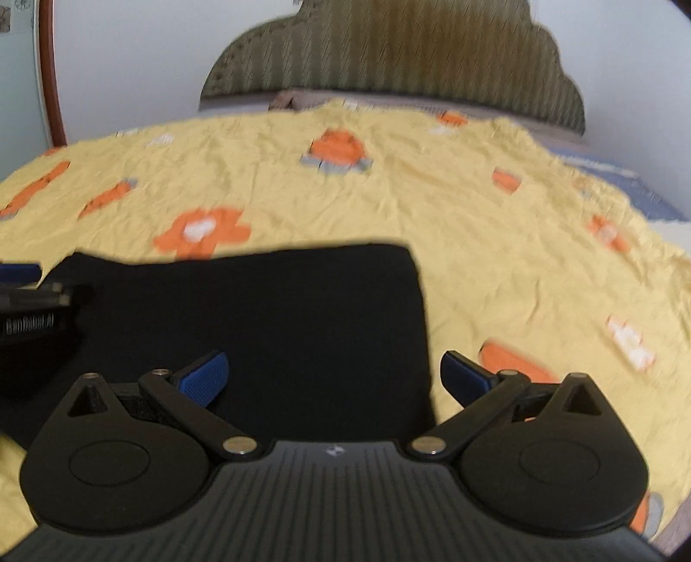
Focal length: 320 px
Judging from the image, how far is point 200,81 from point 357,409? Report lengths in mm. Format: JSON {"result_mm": 1375}
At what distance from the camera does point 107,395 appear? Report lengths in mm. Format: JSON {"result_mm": 67}
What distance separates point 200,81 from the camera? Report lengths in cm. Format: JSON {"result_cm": 104.6}
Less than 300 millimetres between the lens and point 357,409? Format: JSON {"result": true}
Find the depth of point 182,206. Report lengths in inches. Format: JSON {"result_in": 12.8}
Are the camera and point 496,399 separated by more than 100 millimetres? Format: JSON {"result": false}
